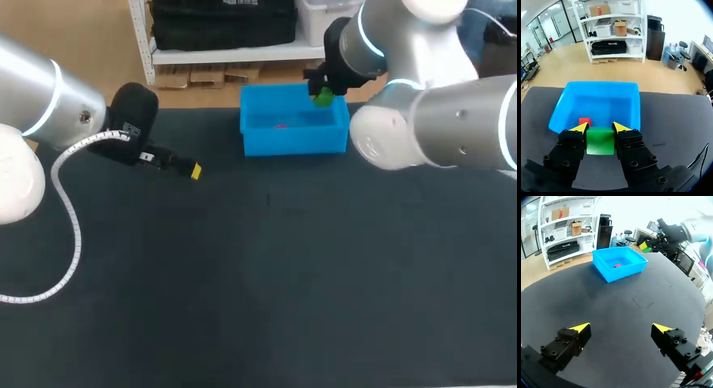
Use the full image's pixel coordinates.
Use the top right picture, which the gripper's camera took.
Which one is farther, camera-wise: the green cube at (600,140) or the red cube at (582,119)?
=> The red cube.
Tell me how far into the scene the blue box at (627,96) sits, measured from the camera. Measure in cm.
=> About 28 centimeters.
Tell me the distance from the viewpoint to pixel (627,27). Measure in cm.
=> About 123 centimeters.
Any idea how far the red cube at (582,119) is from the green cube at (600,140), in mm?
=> About 152 millimeters.
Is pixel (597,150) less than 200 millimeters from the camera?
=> Yes.
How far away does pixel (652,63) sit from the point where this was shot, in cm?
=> About 155 centimeters.
